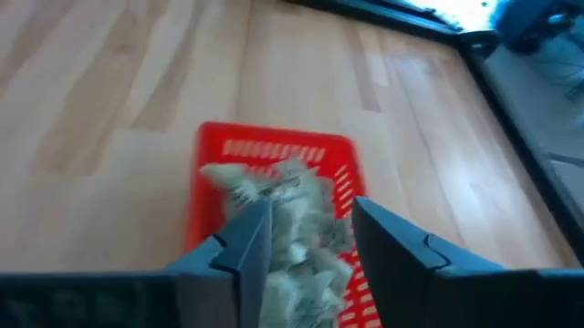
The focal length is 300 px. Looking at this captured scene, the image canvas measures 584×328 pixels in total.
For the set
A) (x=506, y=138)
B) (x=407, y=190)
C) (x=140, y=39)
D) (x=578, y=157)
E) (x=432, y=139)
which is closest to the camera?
(x=407, y=190)

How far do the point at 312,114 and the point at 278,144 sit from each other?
107mm

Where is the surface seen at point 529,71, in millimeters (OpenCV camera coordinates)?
(2057, -790, 2529)

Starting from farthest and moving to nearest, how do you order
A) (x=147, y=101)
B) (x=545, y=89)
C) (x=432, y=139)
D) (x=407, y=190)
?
(x=545, y=89) > (x=432, y=139) > (x=407, y=190) > (x=147, y=101)

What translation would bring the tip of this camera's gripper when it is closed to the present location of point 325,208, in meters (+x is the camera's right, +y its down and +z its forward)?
(0.014, 0.013, 0.097)

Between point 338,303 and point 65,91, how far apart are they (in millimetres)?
268

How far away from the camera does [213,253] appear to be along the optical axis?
6.4cm

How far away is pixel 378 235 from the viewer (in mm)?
85

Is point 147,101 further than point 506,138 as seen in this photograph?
No

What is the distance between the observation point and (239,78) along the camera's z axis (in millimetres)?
313

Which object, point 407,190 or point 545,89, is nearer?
point 407,190

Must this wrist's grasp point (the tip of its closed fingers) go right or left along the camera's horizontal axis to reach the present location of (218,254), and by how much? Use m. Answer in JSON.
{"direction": "left", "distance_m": 0.026}

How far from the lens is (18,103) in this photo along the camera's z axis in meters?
0.229

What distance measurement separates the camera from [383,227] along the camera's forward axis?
0.082 m

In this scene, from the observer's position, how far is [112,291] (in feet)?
0.113

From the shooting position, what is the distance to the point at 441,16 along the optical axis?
19.76 inches

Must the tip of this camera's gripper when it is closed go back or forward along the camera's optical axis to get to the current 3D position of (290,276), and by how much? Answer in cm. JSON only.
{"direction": "forward", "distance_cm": 5.4}

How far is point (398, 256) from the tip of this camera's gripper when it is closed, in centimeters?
3.9

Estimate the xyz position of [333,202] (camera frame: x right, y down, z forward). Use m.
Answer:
(0.032, 0.029, 0.223)

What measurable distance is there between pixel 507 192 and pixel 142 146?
0.369 metres

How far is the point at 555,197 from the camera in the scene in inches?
12.62

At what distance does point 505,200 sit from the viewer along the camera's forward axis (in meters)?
0.315

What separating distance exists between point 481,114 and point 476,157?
0.300 feet

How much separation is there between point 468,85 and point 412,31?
12.4 centimetres

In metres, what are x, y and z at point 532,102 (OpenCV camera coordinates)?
(1.834, -0.461, 2.230)

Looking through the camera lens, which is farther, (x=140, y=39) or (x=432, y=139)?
(x=432, y=139)

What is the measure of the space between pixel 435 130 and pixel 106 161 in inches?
13.31
